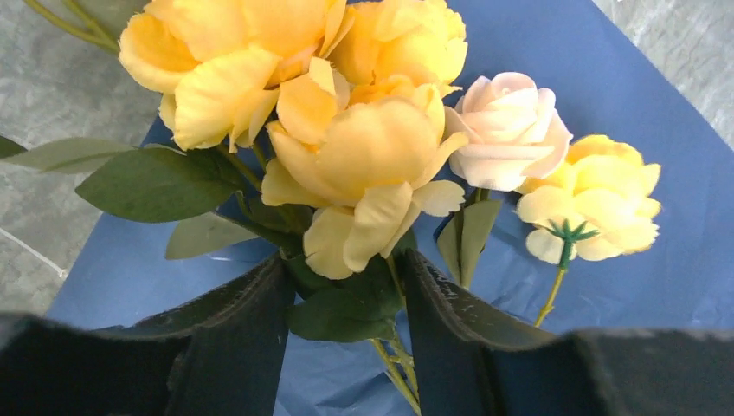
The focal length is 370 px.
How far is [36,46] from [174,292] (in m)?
0.095

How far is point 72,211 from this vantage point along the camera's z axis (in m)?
0.134

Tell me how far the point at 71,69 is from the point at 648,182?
215mm

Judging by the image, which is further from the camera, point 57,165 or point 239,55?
point 57,165

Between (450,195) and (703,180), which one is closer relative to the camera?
(450,195)

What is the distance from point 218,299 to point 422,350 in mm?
54

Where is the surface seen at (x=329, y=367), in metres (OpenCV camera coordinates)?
(-0.017, 0.072, 0.171)

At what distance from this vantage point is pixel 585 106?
0.176 m

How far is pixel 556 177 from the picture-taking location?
0.137m

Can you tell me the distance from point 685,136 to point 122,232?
26.8 centimetres

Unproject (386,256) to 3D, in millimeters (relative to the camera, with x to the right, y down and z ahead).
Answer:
(7, 16, 129)

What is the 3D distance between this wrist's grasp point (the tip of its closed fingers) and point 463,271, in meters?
0.055

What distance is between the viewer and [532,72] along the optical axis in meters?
0.166

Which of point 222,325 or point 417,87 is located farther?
point 417,87

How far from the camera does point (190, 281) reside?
5.78 inches

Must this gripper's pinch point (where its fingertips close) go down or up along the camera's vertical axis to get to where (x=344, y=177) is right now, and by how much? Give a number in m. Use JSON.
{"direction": "up", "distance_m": 0.027}

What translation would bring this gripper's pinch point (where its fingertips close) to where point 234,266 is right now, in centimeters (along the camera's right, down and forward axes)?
(-4.7, 0.5, 0.0)

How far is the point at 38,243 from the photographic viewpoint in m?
0.133

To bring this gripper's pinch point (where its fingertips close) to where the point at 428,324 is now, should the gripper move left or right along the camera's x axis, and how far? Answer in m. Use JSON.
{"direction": "right", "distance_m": 0.021}

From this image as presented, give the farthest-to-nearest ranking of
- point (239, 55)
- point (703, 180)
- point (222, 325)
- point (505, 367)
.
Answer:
point (703, 180), point (239, 55), point (222, 325), point (505, 367)

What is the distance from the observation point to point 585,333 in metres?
0.033

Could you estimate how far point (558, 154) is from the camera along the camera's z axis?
0.130 metres

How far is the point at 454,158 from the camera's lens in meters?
0.144

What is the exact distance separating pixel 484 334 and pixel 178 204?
3.63 inches

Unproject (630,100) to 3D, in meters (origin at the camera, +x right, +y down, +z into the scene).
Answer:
(0.130, -0.054, 0.181)

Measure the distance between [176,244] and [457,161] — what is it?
0.111m

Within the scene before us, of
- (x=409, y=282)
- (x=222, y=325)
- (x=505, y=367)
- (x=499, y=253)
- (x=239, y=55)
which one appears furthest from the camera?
(x=499, y=253)
